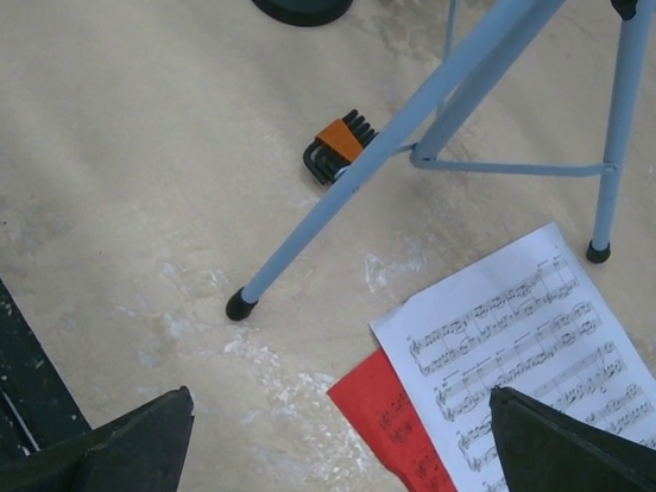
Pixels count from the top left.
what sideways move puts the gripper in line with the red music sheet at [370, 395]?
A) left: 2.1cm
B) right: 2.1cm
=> B
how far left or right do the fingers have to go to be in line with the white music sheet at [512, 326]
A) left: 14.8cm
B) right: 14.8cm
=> B
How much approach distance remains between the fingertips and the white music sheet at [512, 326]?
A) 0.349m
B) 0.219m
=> B
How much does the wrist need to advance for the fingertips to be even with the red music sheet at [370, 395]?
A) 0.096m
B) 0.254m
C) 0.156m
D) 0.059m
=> C
